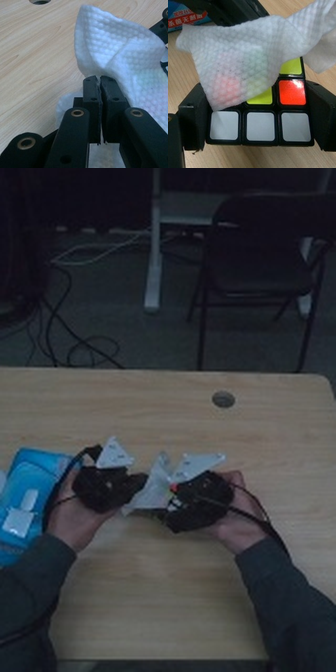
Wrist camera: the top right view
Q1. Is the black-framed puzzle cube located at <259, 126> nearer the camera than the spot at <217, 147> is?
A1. yep

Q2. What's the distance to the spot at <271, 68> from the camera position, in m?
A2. 0.095 m

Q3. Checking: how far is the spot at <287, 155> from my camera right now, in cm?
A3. 16.3 cm

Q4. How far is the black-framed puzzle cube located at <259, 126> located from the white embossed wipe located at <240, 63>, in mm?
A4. 39 mm

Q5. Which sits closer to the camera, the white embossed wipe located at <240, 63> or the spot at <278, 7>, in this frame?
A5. the white embossed wipe located at <240, 63>

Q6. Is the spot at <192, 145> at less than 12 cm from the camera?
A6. yep

